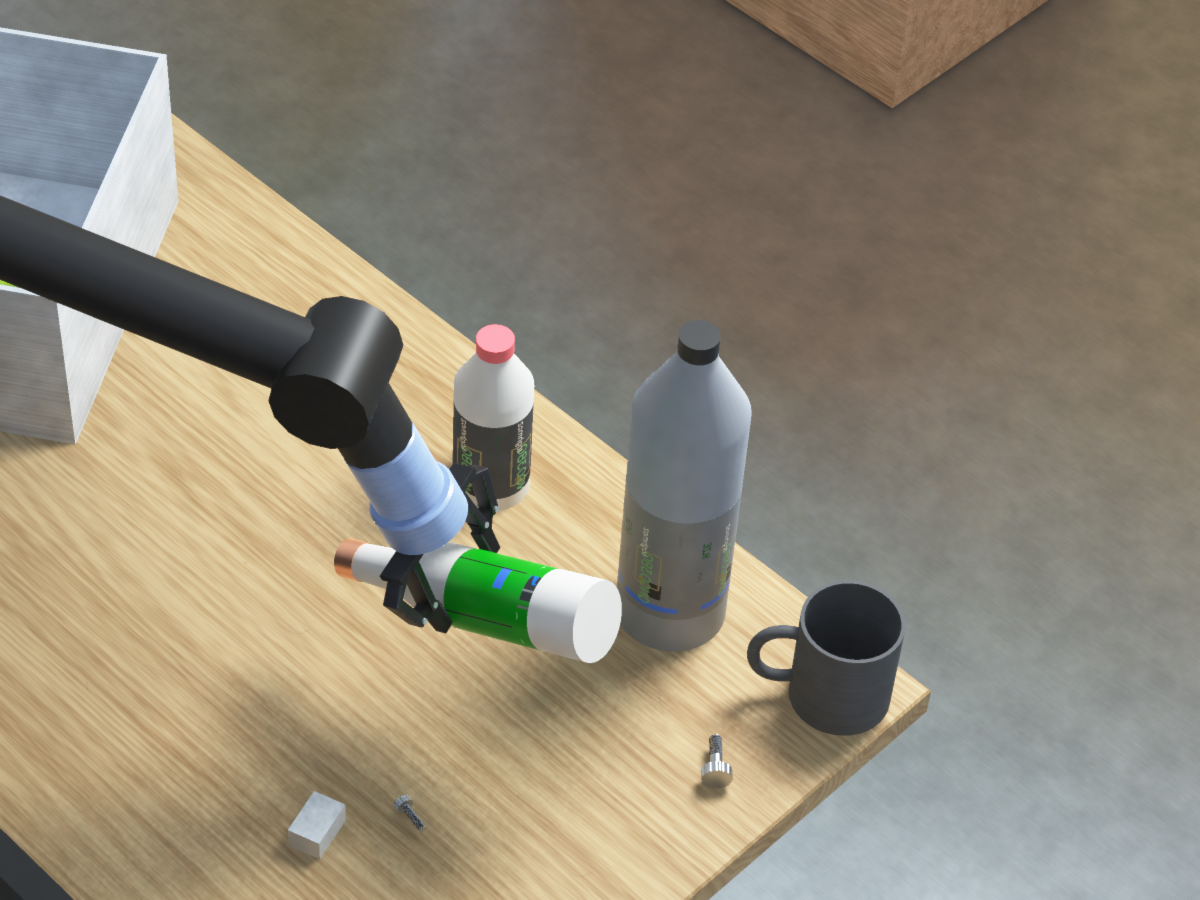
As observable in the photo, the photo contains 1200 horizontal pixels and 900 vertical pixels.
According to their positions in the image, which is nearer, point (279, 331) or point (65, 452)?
point (279, 331)

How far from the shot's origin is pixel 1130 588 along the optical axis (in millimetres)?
3236

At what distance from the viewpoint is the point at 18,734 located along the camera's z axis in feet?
7.096

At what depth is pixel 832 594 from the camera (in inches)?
86.19

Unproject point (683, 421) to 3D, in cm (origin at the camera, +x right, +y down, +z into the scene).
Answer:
(6.0, -2.1, 206.5)

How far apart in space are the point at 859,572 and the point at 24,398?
3.919ft

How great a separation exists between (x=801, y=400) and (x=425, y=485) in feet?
4.819

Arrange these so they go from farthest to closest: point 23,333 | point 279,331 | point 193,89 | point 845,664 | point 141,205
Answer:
point 193,89, point 141,205, point 23,333, point 845,664, point 279,331

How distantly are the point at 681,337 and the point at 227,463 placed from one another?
0.488 m

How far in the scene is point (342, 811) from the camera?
6.924 feet

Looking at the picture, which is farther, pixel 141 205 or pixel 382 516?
pixel 141 205

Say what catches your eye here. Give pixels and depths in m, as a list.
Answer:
- bolt [716, 766]: 2.146 m
- block [316, 825]: 2.097 m

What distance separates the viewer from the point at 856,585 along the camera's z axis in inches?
85.97

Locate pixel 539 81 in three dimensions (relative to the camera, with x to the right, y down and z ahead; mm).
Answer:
(-79, -484, 3766)

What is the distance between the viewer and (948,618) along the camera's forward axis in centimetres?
319.4

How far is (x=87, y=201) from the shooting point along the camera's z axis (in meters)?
2.548

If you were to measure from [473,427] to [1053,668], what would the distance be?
110.4 cm

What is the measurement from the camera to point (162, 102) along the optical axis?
244.6cm
